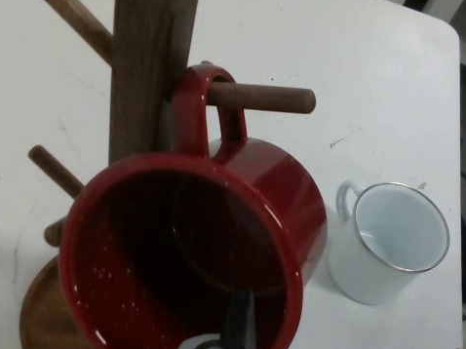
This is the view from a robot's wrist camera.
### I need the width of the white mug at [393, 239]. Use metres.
0.089 metres

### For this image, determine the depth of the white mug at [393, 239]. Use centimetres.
52.7 centimetres

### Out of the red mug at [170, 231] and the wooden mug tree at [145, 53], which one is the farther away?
the red mug

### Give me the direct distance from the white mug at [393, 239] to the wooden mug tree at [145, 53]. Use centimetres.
35.2 centimetres

